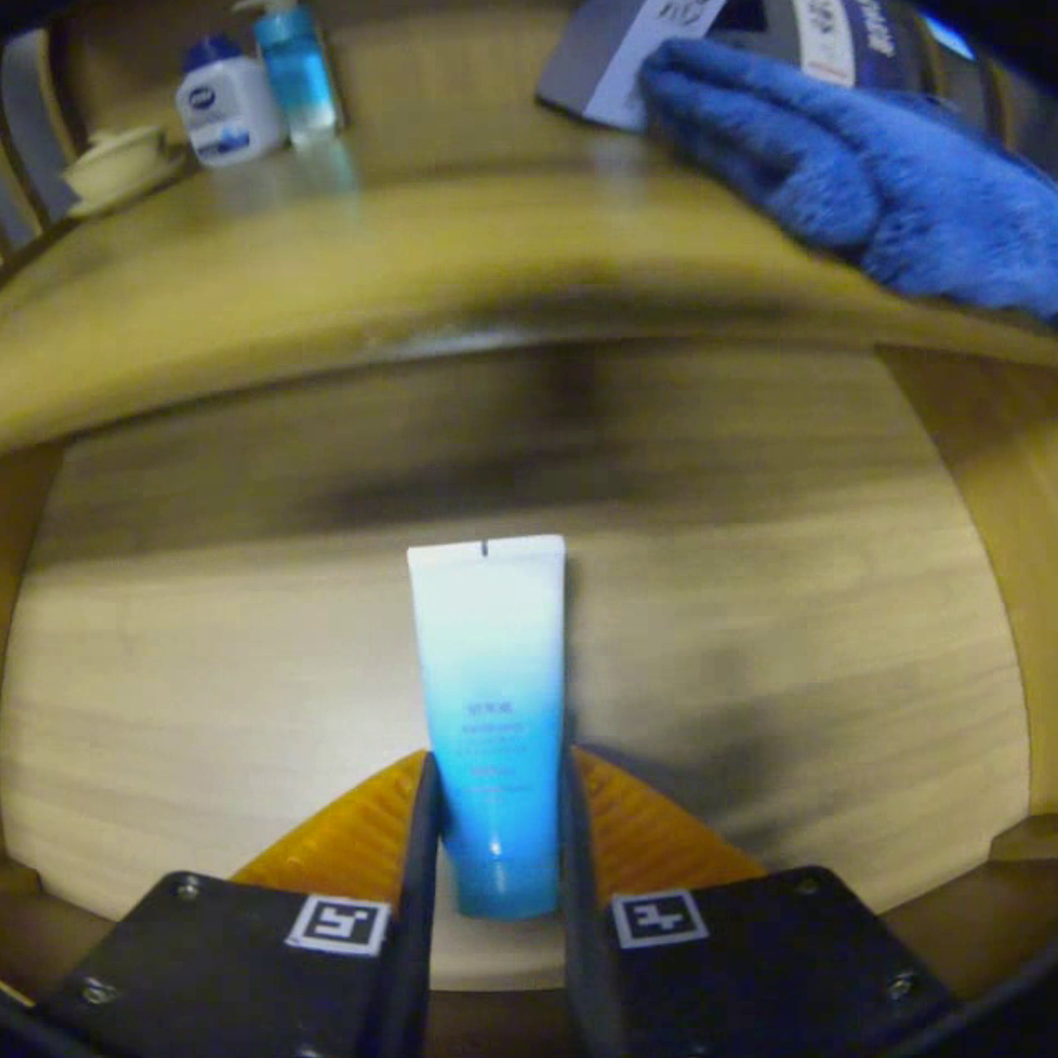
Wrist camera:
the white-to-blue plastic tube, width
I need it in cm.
3cm.
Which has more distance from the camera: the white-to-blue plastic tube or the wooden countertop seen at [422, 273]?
The white-to-blue plastic tube.
